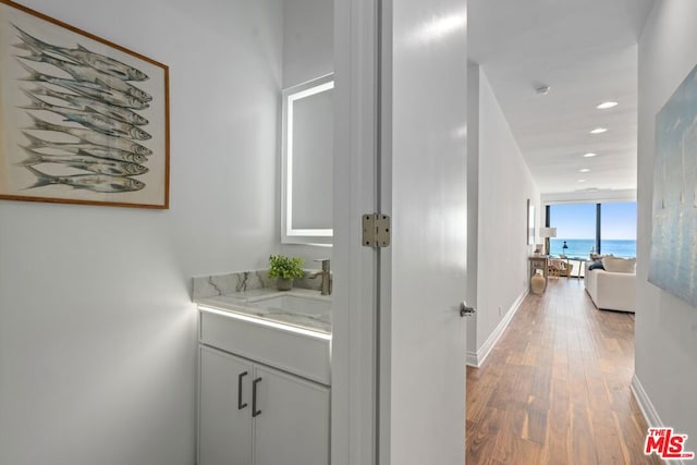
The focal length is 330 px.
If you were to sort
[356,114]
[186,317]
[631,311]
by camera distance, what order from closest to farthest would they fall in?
[356,114] → [186,317] → [631,311]

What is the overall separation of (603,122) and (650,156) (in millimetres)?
2541

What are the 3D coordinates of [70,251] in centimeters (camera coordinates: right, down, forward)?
(-112, 7, 135)

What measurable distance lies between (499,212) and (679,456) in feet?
9.35

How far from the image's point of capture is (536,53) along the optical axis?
2.71 metres

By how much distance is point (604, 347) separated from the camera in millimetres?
3576

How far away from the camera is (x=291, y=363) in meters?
1.33

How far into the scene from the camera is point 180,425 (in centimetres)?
169

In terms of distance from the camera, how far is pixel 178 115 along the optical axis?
171cm

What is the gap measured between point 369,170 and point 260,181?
4.67 feet

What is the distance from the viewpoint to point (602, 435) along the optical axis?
2020mm

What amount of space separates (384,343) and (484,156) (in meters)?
2.82

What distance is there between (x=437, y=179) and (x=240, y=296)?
1272mm

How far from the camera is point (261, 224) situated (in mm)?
2178

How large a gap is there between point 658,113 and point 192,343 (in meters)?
2.90

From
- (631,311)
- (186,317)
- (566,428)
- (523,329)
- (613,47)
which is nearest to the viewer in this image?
(186,317)

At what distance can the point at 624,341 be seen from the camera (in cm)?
379

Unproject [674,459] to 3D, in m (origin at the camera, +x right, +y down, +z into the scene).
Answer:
(1.60, 1.11, 1.64)

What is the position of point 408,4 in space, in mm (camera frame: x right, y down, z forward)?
(173, -650, 957)

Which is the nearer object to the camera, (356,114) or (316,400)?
(356,114)

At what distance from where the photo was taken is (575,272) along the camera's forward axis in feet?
36.3

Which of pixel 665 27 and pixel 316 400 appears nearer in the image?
pixel 316 400

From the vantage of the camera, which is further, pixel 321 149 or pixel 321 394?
pixel 321 149
